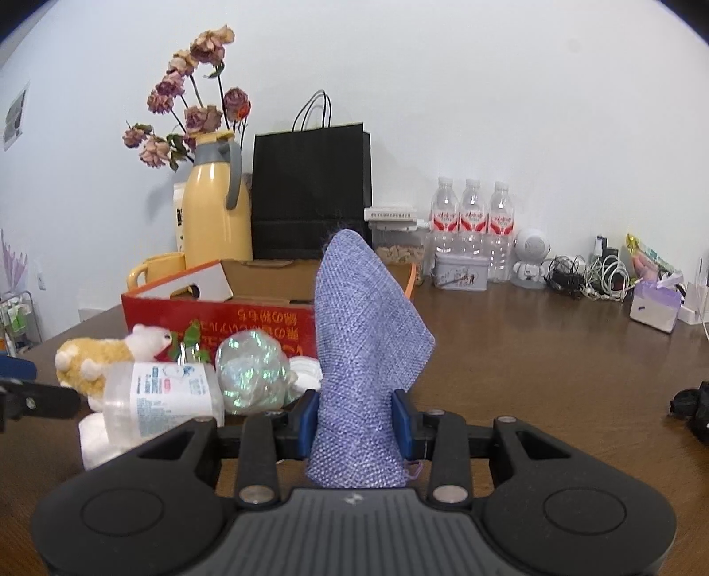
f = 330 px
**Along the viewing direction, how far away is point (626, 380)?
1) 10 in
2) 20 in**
1

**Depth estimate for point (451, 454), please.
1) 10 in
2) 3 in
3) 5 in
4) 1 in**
2

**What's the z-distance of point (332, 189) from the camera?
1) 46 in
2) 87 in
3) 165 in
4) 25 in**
4

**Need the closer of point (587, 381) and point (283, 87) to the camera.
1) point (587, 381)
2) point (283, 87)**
1

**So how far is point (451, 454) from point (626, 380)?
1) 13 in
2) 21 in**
1

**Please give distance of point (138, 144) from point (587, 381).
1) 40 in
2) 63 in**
1

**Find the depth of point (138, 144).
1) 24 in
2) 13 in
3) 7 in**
1

